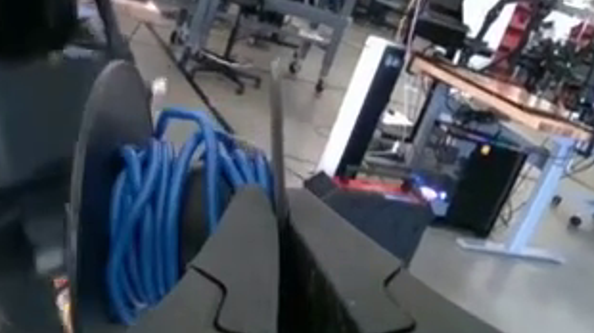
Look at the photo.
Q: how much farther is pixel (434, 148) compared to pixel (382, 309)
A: Close to 3.63 m.
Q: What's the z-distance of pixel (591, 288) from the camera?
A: About 3.40 m from the camera.
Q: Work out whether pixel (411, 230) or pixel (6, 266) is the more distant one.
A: It would be pixel (411, 230).
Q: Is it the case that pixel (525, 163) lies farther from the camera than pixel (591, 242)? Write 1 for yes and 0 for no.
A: 0
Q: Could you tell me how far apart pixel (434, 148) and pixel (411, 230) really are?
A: ~1.23 m
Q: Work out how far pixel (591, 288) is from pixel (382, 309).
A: The distance is about 3.69 m.
